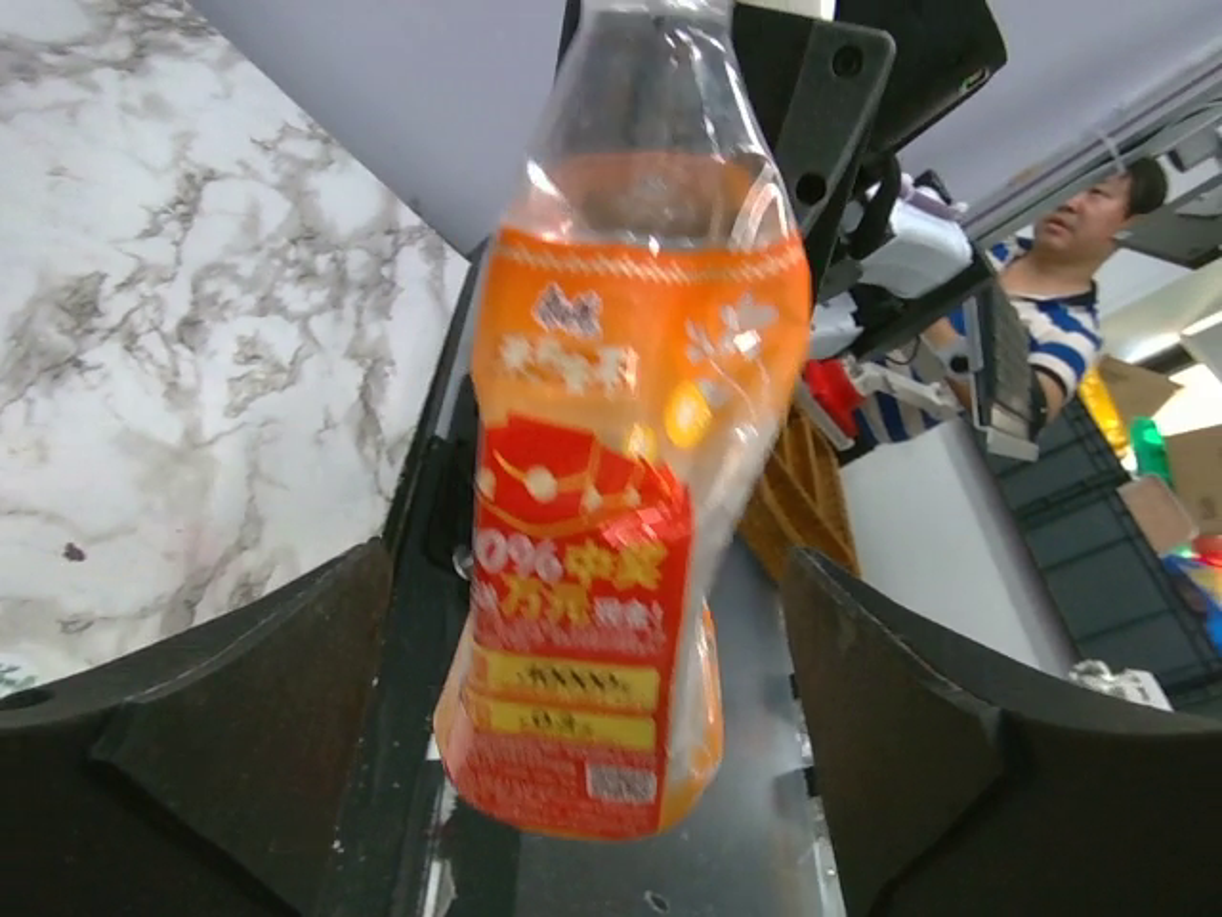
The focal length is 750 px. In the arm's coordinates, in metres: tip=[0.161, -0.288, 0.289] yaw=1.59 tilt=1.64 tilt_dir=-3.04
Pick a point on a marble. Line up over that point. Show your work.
Marble: at (226, 306)
Where the gripper would land: (57, 879)
Offset right in the image ≈ -0.065 m (measured parallel to the ground, though from here the point appears right of the landing spot)
Offset up in the image ≈ 0.316 m
Image right, in the arm's axes = (cos(yaw), sin(yaw)) = (cos(1.59), sin(1.59)) = (-0.019, 1.000)
Image up, in the arm's axes = (-sin(yaw), cos(yaw)) = (-1.000, -0.019)
Move = offset right × image right + offset up × image up = -0.065 × (-0.019, 1.000) + 0.316 × (-1.000, -0.019) = (-0.315, -0.071) m
New position = tip + move = (0.161, -0.288) + (-0.315, -0.071) = (-0.154, -0.359) m
Distance to move = √((-0.315)² + (-0.071)²) = 0.323 m
Already lined up (within 0.02 m)? 0.323 ≥ 0.02, so no
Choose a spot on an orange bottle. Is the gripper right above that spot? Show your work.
Orange bottle: at (642, 333)
Where the gripper would land: (57, 879)
Offset right in the image ≈ -0.033 m (measured parallel to the ground, though from here the point appears right of the landing spot)
Offset up in the image ≈ 0.000 m
Image right, in the arm's axes = (cos(yaw), sin(yaw)) = (cos(1.59), sin(1.59)) = (-0.019, 1.000)
Image up, in the arm's axes = (-sin(yaw), cos(yaw)) = (-1.000, -0.019)
Move = offset right × image right + offset up × image up = -0.033 × (-0.019, 1.000) + 0.000 × (-1.000, -0.019) = (0.001, -0.033) m
New position = tip + move = (0.161, -0.288) + (0.001, -0.033) = (0.162, -0.321) m
Distance to move = √(0.001² + (-0.033)²) = 0.033 m
Lined up (within 0.02 m)? 0.033 ≥ 0.02, so no
